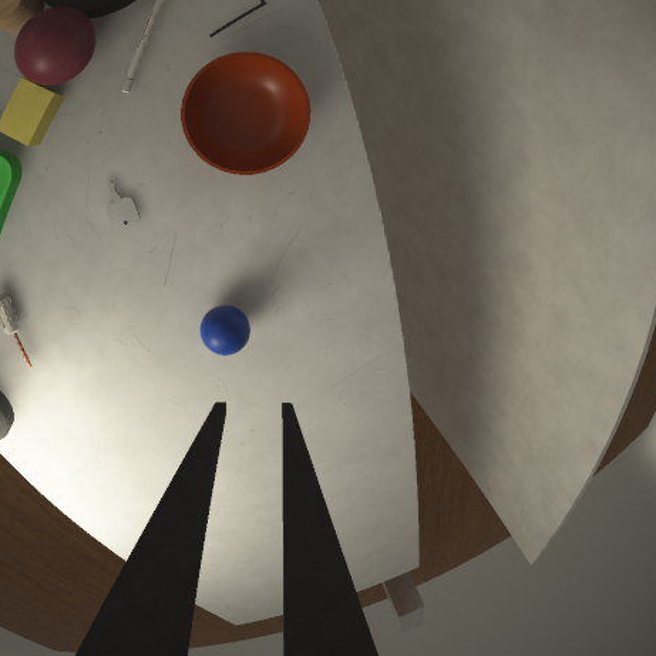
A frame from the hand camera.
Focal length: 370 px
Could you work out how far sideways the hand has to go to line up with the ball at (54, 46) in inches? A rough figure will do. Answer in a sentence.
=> That's 6 in left.
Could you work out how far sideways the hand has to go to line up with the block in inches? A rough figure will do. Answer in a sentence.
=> That's 8 in left.
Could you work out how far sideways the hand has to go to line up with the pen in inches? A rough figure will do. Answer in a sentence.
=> That's 4 in left.
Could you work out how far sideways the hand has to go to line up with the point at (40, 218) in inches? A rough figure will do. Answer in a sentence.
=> That's 8 in left.
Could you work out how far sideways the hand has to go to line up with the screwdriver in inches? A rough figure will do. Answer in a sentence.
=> That's 10 in left.
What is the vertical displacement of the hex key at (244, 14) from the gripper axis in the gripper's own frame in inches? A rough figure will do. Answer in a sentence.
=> That's 9 in up, gripper frame.
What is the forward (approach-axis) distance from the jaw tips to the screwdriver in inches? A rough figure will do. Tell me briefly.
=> About 6 in.
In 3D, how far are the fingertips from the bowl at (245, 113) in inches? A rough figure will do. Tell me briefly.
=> Something like 10 in.
